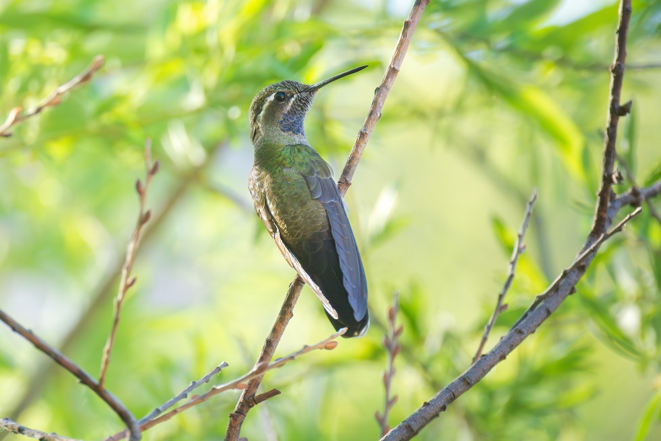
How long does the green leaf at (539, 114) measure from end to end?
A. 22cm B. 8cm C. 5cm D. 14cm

B. 8cm

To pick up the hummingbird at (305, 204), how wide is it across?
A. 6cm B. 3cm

B. 3cm

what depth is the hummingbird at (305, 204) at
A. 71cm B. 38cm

B. 38cm

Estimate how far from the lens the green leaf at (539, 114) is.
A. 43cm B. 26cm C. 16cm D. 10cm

A. 43cm

